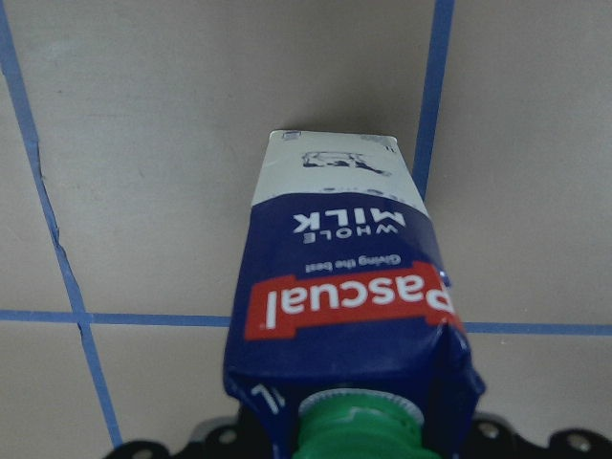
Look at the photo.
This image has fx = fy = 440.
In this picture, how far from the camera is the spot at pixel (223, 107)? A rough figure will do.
256 millimeters
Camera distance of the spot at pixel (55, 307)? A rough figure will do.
332 millimeters
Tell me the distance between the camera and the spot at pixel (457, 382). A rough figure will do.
110 millimeters
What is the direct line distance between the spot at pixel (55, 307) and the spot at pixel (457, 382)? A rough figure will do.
317 millimeters
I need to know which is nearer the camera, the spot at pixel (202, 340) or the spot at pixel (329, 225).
The spot at pixel (329, 225)
